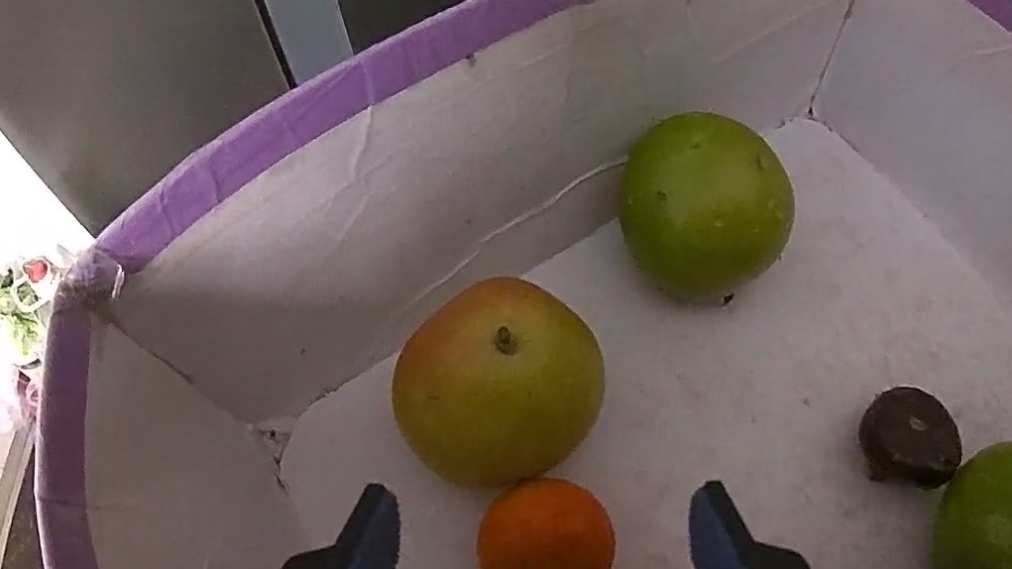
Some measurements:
Question: In a coordinate system for this image where y increases upward, would the dark small fruit at (x=909, y=438) get a lower y value than the small orange fruit at (x=546, y=541)?
Answer: No

Question: If this photo were flipped horizontally, which side of the small orange fruit at (x=546, y=541) would the dark small fruit at (x=909, y=438) appear on, left or right?
Answer: Left

Question: If the image were flipped only top to bottom, which side of the small orange fruit at (x=546, y=541) would the dark small fruit at (x=909, y=438) be on, left or right?
Answer: Right

